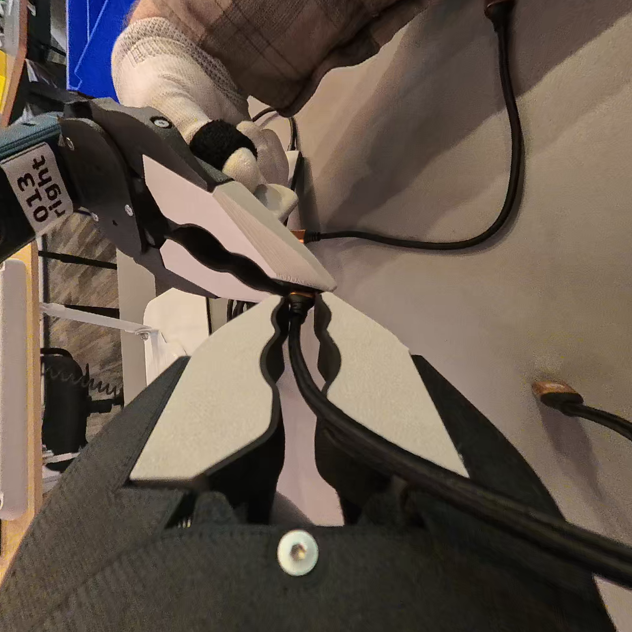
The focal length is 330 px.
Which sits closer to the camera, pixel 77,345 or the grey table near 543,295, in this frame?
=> the grey table near 543,295
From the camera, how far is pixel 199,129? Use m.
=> 0.154 meters
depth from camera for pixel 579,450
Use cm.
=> 16.4 centimeters
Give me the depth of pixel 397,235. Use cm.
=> 23.3 centimeters
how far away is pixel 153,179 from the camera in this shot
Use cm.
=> 14.7 centimeters
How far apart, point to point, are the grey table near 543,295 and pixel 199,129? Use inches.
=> 7.5 inches
